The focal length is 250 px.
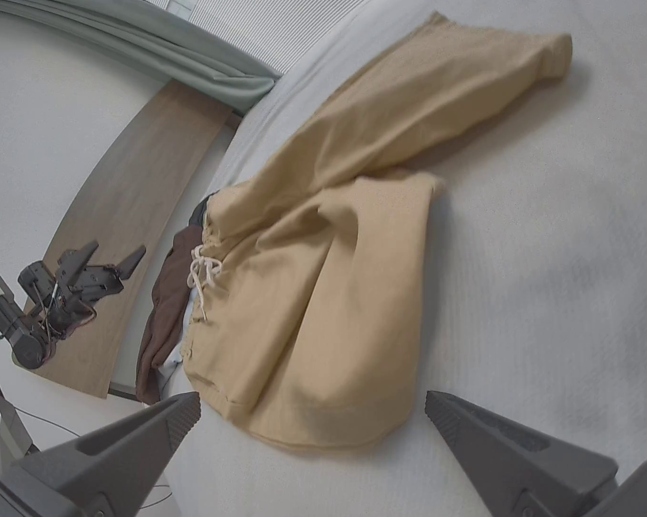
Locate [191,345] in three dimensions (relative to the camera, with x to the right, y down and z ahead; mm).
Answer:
(-186, 121, 306)

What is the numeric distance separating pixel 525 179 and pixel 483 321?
6.9cm

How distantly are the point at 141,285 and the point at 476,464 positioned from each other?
3.347 ft

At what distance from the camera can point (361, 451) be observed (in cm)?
9.7

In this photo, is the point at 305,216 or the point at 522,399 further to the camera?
the point at 305,216

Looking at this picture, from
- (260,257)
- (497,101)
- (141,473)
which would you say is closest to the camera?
(141,473)

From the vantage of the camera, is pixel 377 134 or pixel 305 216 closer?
pixel 377 134

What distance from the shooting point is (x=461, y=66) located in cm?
10.7

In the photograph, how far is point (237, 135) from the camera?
1.009 meters

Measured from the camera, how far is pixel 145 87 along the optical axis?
0.917 m

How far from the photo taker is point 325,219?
17.8 centimetres

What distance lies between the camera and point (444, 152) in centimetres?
13.8

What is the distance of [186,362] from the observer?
0.941 feet

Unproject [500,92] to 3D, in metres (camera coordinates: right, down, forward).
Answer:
(0.092, -0.086, 0.097)

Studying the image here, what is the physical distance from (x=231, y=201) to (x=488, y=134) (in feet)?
0.776

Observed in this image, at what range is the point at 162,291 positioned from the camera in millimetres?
459

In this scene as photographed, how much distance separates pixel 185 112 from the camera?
1.018 m

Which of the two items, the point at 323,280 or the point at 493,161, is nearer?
the point at 493,161

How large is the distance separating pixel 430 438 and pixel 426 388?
2.1 centimetres

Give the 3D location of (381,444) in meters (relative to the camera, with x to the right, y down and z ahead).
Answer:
(0.028, 0.084, 0.093)

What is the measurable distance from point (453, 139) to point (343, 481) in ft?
0.662

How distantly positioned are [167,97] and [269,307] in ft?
4.443

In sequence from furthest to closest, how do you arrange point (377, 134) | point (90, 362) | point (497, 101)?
point (90, 362), point (377, 134), point (497, 101)
